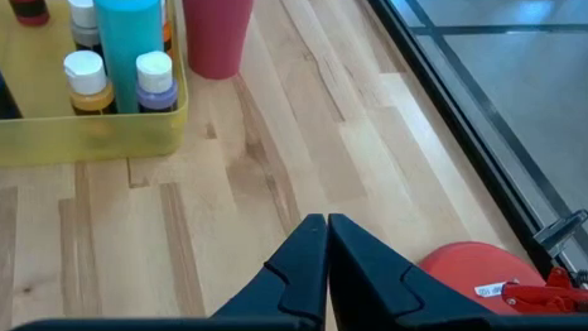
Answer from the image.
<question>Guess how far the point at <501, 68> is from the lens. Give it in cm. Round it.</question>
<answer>207 centimeters</answer>
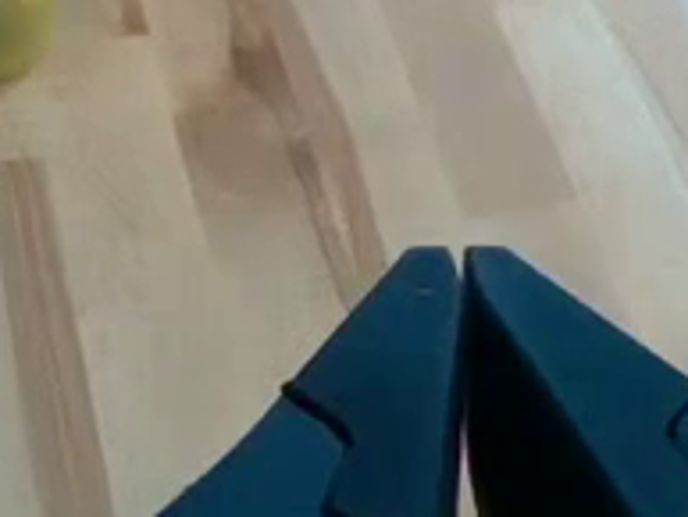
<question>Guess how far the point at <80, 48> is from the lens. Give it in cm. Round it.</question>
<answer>40 centimeters</answer>
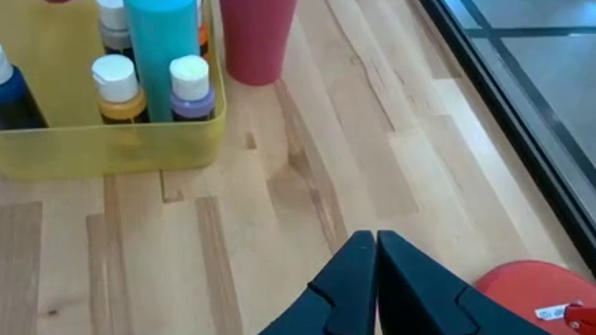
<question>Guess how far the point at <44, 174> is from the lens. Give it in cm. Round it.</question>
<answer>37 centimeters</answer>
